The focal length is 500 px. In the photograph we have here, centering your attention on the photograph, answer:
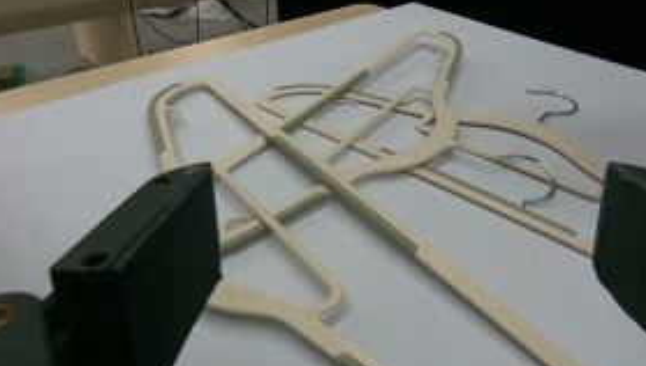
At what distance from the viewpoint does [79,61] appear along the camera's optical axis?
86.83 inches

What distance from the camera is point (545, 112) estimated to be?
438 millimetres

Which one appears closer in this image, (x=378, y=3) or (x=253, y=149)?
(x=253, y=149)

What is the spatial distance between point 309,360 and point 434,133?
0.227 meters

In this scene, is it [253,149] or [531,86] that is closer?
[253,149]

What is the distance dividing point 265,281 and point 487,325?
0.390 feet

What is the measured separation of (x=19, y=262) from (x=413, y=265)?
0.216 metres

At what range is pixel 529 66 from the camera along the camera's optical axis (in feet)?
1.730

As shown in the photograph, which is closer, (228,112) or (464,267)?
(464,267)

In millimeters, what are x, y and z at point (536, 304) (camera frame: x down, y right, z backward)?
(65, 114, -263)

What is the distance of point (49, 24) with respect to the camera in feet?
5.329

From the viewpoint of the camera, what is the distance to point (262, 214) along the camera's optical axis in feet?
1.039

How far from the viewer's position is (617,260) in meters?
0.092

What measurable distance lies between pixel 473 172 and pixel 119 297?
0.325 meters

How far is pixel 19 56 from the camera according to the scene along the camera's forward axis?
7.193 ft

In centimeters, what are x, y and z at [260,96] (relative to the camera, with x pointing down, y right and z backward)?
(-7.9, -5.5, -45.6)

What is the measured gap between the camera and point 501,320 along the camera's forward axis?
0.254m
